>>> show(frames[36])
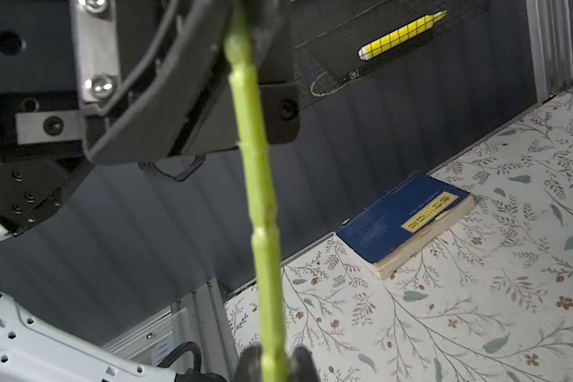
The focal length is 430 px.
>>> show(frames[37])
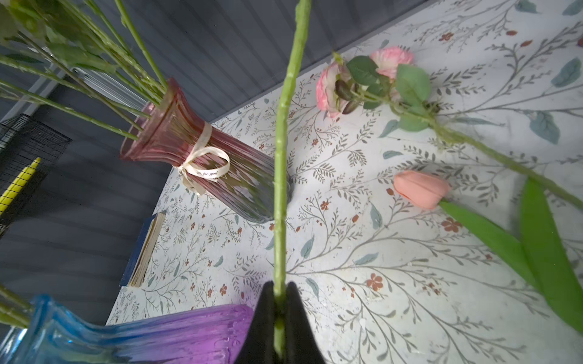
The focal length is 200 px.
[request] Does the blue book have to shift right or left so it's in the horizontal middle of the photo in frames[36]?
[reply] Left
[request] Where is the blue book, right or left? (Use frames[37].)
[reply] Left
